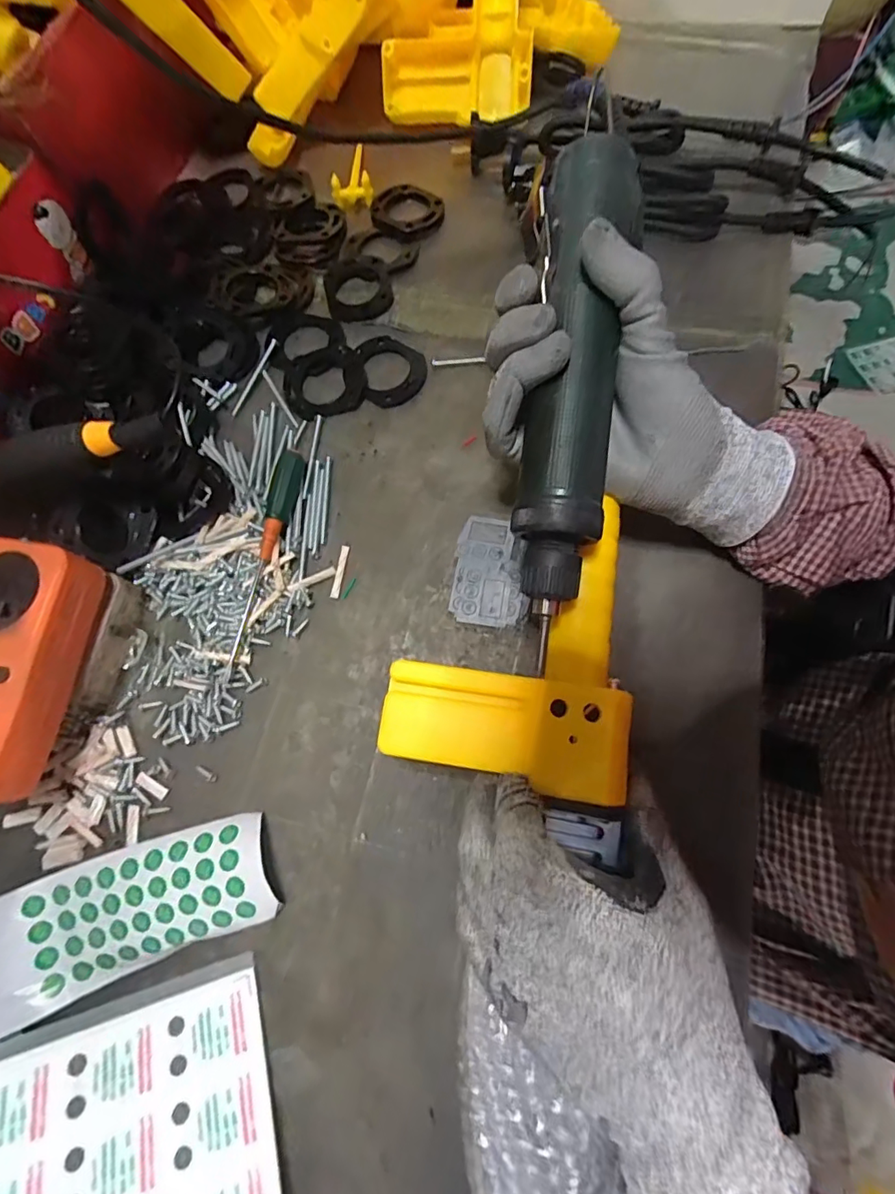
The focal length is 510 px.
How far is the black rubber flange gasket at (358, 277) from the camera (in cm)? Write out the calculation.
Edges: (324, 289), (393, 290)
Real span across the view ≈ 5.3 cm
Span in the image = √((393 - 324)² + (290 - 289)²) = 69 px
Depth = focal length × real span / span in the image = 510 × 5.3 / 69 = 39.2 cm
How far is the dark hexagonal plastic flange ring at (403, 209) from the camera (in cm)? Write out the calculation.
Edges: (370, 212), (445, 212)
Real span across the view ≈ 6.0 cm
Span in the image = 445 - 370 = 75 px
Depth = focal length × real span / span in the image = 510 × 6.0 / 75 = 40.8 cm
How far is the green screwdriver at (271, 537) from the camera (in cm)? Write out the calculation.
Edges: (287, 449), (229, 681)
Real span across the view ≈ 14.7 cm
Span in the image = √((287 - 229)² + (681 - 449)²) = 239 px
Depth = focal length × real span / span in the image = 510 × 14.7 / 239 = 31.4 cm
